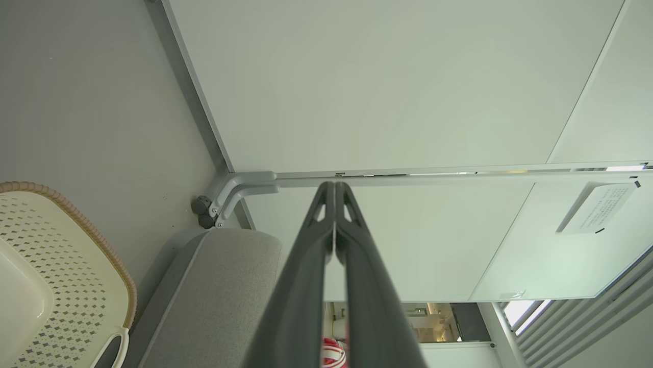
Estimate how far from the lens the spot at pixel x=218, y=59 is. ~697 mm
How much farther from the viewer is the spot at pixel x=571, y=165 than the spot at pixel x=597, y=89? ~173 mm
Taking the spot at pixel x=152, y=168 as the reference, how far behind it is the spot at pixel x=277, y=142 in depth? ~209 mm
